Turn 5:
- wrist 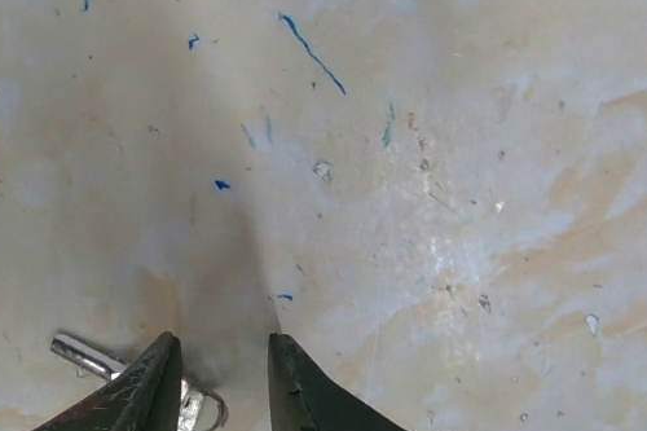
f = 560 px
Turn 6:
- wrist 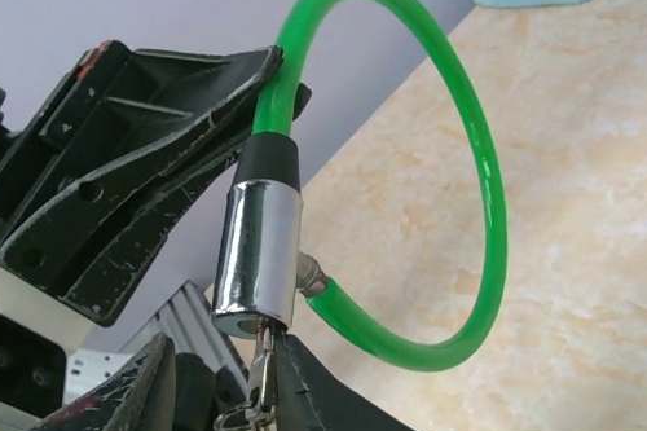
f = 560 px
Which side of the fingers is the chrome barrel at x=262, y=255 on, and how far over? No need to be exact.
right 0.01 m
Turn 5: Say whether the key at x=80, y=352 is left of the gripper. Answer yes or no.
yes
